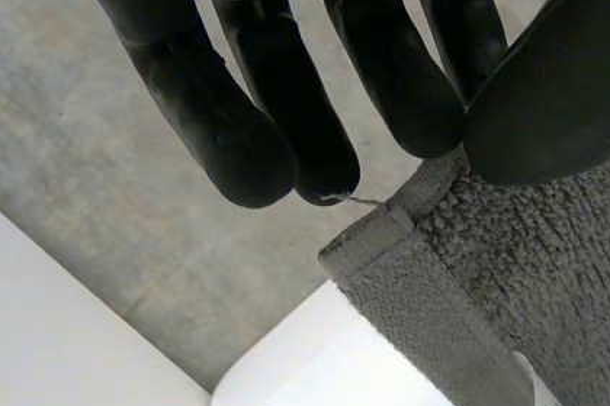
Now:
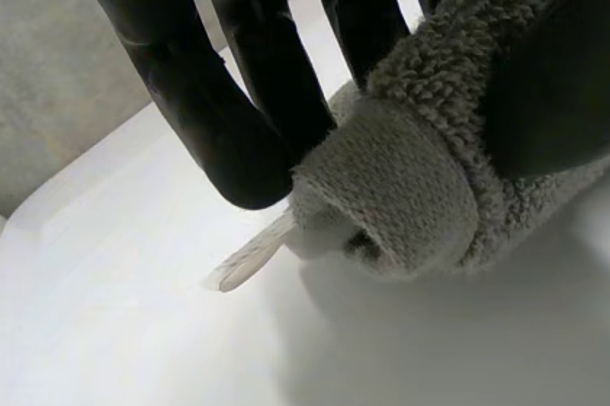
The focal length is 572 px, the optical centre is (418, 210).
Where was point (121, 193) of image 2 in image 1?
[323, 383]
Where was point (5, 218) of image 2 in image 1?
[209, 392]
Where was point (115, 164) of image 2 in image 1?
[306, 350]
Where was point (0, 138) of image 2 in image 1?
[207, 326]
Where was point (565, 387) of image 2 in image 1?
out of view
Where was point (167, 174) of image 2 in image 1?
[364, 369]
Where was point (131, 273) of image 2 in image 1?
out of view
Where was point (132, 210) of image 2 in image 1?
[341, 403]
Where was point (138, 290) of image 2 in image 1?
out of view
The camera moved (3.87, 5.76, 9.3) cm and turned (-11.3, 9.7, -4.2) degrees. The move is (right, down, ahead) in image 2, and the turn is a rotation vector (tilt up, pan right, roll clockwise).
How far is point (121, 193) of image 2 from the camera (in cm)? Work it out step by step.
Same point in image 1: (323, 383)
Lens distortion: small
Without the rotation = (323, 383) rotated by (11.3, -9.7, 4.2) degrees = (217, 259)
Shift in x = 217 - 121 = 96 px
Pixels from centre = 217 - 418 = -201 px
Depth = (focal length * move right - pixels from centre * move ahead) / shift = (572 * 3.87 - (-201) * 9.3) / 96 = (2213.64 - (-1869.3)) / 96 = 4082.94 / 96 = 42.5 cm
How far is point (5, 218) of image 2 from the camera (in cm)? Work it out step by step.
Same point in image 1: (209, 392)
Lens distortion: small
Without the rotation = (209, 392) rotated by (11.3, -9.7, 4.2) degrees = (93, 263)
Shift in x = 93 - 5 = 88 px
Pixels from centre = 93 - 418 = -325 px
Depth = (focal length * move right - pixels from centre * move ahead) / shift = (572 * 3.87 - (-325) * 9.3) / 88 = (2213.64 - (-3022.5)) / 88 = 5236.14 / 88 = 59.5 cm
